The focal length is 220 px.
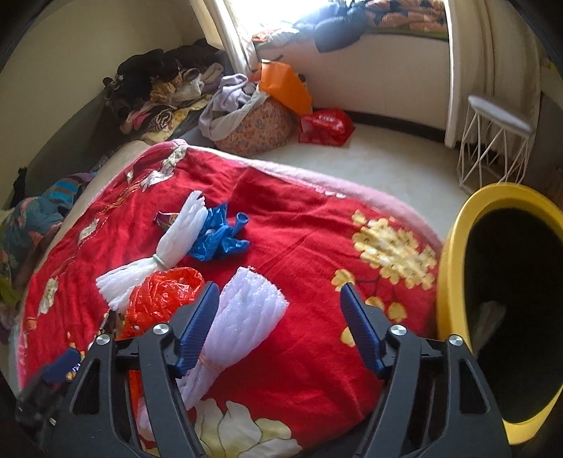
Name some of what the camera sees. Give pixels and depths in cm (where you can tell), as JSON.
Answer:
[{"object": "blue glove", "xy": [218, 236], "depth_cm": 19.7}, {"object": "yellow bin", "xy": [454, 268], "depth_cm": 12.1}, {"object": "white wire stool", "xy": [493, 141]}, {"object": "orange bag", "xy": [285, 85], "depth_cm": 110.1}, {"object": "white foam net", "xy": [246, 314]}, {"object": "full laundry basket", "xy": [257, 127], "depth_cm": 120.9}]

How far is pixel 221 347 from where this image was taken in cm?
11.9

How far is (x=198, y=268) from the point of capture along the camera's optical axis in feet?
0.684

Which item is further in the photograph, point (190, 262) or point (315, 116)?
point (315, 116)

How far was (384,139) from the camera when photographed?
111.8 cm

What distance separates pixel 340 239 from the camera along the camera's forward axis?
0.610 feet

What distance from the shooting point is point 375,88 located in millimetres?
1000

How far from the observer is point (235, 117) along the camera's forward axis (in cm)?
114.6

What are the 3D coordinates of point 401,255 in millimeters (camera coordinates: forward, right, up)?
(167, 105, -21)

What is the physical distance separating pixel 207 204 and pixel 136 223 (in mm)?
146

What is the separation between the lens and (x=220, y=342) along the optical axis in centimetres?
11.8

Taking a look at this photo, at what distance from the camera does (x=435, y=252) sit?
17.6 centimetres

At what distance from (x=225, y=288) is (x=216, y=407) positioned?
0.323 feet

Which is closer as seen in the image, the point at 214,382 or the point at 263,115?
the point at 214,382

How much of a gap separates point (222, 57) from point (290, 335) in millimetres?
1865

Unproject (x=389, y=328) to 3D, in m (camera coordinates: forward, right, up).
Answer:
(0.072, 0.044, -0.039)

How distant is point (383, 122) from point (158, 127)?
153.3 centimetres

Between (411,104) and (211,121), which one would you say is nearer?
(411,104)
